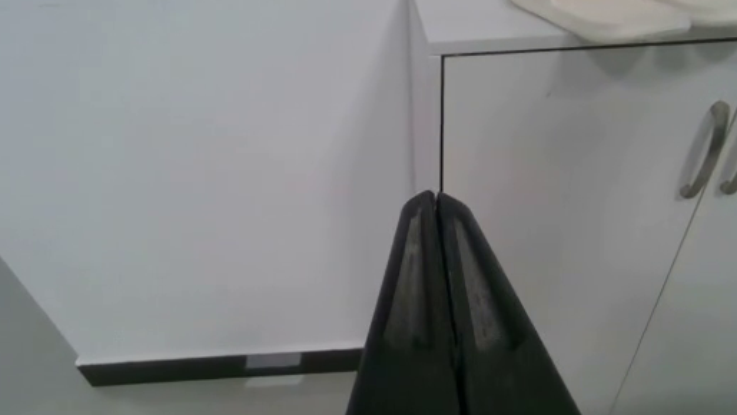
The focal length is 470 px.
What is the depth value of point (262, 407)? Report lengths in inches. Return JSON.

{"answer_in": 27.0}

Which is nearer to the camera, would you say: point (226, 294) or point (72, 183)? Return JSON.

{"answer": "point (72, 183)"}

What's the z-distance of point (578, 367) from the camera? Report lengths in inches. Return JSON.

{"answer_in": 16.8}

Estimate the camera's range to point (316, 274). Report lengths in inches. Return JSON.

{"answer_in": 23.5}

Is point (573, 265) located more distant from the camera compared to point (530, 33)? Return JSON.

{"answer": true}

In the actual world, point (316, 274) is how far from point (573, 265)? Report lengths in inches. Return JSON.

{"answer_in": 13.4}

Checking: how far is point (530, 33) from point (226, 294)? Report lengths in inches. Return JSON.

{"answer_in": 20.4}

